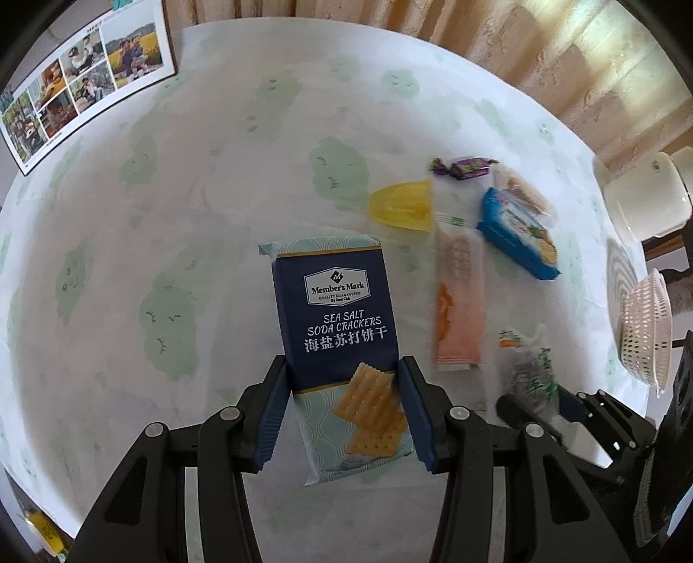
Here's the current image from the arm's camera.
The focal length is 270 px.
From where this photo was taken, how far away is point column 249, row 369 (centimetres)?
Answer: about 15 centimetres
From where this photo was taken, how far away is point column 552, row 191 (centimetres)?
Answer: about 23 centimetres
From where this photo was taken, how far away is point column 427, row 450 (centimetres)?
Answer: about 7 centimetres
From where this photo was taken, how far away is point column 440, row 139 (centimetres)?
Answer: about 21 centimetres
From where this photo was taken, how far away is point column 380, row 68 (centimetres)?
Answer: about 22 centimetres
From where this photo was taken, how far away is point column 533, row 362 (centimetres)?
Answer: about 14 centimetres
